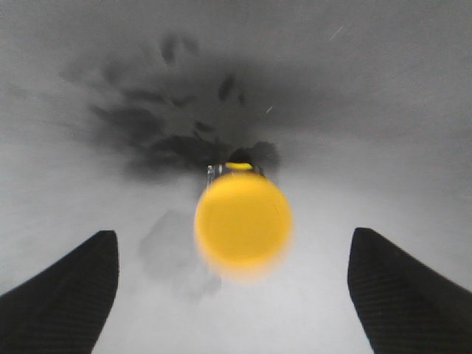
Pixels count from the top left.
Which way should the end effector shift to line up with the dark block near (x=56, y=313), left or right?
The dark block near (x=56, y=313)? left.

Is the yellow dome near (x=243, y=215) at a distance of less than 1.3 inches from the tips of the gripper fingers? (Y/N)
Y

